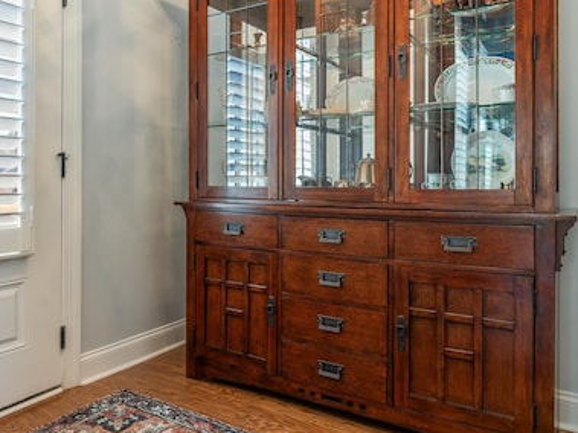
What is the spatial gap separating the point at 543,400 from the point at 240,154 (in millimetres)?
1632

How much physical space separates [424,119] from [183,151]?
5.72 feet

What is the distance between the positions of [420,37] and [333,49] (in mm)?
409

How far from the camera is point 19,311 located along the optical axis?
91.5 inches

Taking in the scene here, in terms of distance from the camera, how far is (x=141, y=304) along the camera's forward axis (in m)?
3.01

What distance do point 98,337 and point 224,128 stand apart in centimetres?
134

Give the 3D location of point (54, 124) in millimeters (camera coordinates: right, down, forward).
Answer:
(-1173, -461, 2382)

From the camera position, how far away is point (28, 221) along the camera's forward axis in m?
2.27

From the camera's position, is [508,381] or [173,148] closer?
[508,381]

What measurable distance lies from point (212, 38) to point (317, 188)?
100 cm

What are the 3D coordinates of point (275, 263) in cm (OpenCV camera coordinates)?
(-7, 22, 242)

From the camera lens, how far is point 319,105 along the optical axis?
2.32 meters

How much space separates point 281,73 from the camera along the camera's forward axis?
2.36 metres

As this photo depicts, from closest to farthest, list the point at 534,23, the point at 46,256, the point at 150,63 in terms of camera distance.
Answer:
the point at 534,23, the point at 46,256, the point at 150,63

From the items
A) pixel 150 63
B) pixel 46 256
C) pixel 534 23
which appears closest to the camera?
pixel 534 23

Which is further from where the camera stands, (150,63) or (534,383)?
(150,63)

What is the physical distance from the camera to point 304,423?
2.30 meters

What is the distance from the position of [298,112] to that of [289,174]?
30cm

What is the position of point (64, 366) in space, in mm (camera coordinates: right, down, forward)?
(-1157, 768, 2556)

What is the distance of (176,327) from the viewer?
10.8 feet

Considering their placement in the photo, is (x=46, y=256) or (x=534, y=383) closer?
(x=534, y=383)

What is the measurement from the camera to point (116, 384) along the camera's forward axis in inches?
104

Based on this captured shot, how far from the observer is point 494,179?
196cm
